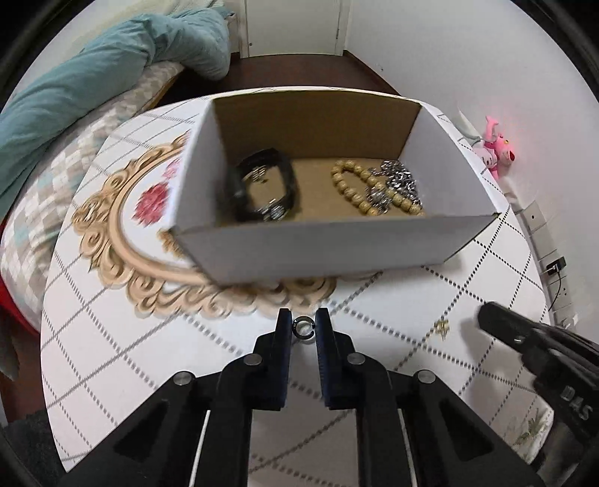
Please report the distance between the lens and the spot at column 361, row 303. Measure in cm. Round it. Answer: approximately 15 cm
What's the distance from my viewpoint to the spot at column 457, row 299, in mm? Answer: approximately 148 mm
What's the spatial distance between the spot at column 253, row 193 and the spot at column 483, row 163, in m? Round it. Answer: approximately 0.31 m
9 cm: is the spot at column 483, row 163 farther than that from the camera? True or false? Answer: true
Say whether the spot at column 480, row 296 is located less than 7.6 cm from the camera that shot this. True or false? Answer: false
